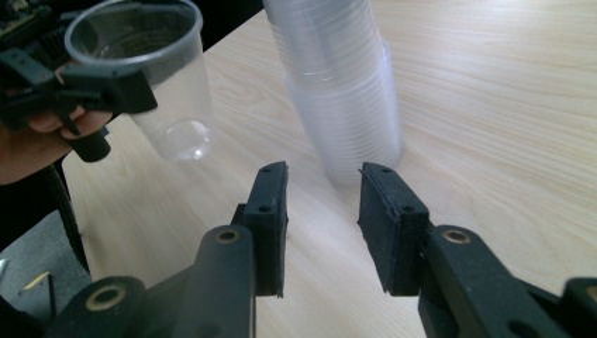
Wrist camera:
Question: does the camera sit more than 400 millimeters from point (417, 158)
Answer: no

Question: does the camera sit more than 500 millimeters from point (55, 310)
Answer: yes

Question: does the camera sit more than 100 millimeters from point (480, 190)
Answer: yes

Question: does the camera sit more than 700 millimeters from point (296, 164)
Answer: no

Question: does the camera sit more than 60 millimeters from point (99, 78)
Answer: yes

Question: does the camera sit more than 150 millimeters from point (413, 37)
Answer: yes

